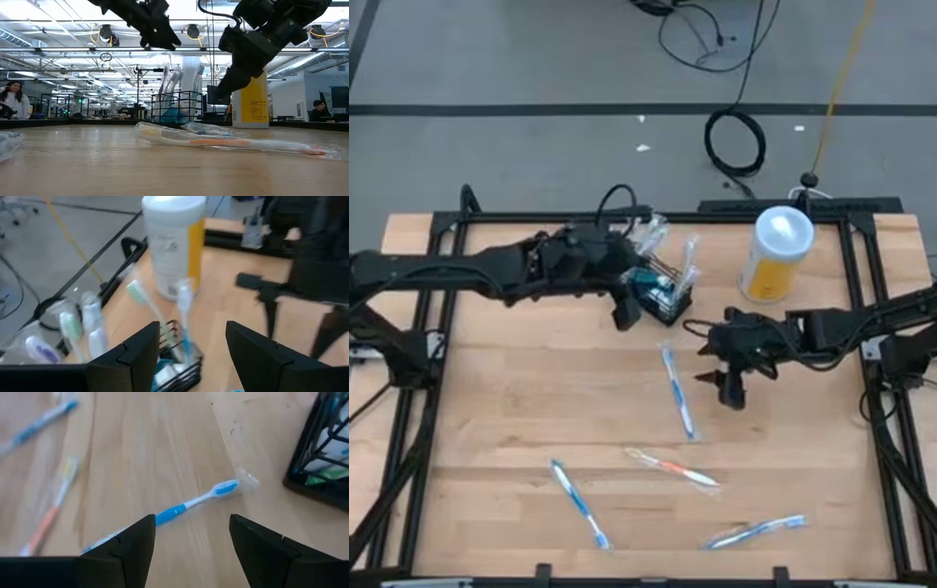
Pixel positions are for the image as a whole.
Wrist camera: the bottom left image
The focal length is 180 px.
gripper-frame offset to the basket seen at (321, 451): Right: 0.110 m, then up: 0.035 m, then forward: 0.050 m
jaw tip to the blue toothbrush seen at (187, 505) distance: 0.090 m
